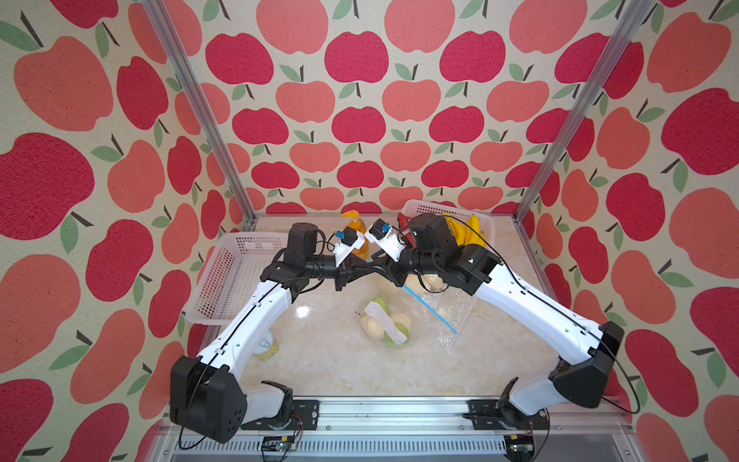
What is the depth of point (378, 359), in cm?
84.8
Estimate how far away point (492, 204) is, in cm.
124.0
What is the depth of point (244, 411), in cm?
45.8
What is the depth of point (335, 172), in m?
1.108
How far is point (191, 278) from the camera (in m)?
0.858
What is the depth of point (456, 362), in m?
0.848
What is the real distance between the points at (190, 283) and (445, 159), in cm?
96.9
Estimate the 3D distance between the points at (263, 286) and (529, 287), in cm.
47.6
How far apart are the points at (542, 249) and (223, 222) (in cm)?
123.8
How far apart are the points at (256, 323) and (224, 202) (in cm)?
75.4
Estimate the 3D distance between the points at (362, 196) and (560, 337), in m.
0.905
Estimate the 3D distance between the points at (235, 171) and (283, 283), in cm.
74.1
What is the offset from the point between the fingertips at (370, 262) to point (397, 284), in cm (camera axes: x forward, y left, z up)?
-8.1, -5.8, -4.2
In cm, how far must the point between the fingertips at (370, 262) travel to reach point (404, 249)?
11.3
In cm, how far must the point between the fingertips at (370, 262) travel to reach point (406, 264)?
12.5
